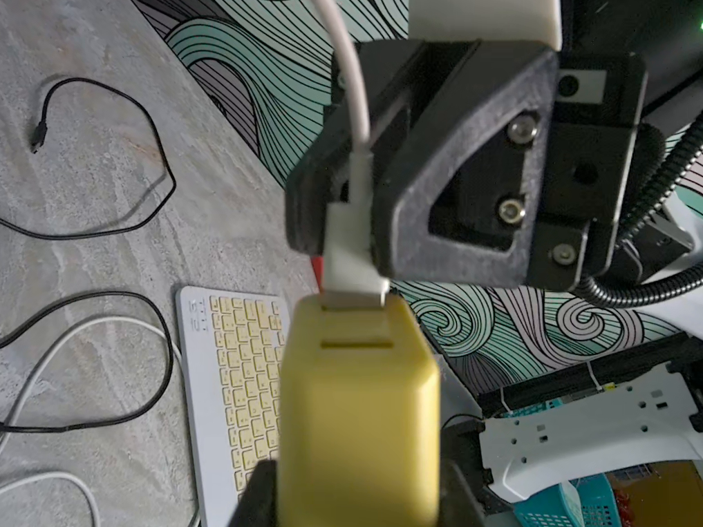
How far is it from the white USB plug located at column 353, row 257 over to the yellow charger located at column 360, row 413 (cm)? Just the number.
3.2
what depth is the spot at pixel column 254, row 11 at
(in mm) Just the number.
582
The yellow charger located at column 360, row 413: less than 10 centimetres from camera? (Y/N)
Y
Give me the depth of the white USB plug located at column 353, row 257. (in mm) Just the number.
99
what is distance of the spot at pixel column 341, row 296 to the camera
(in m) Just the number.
0.099
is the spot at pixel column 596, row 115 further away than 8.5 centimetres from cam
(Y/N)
Y
